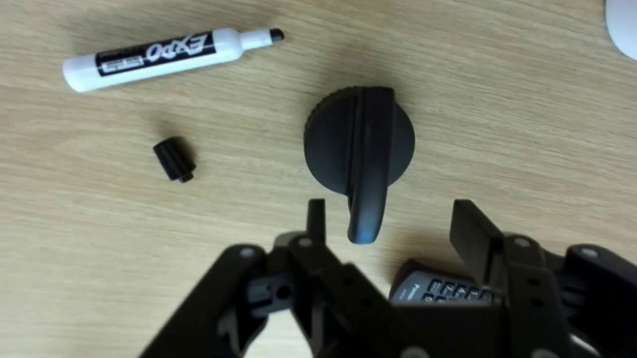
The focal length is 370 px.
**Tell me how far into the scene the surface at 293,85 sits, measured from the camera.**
0.227 m

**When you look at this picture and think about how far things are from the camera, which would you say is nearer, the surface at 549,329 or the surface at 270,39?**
the surface at 549,329

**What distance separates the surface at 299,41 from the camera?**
0.214 m

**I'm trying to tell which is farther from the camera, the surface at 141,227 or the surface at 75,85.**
the surface at 141,227

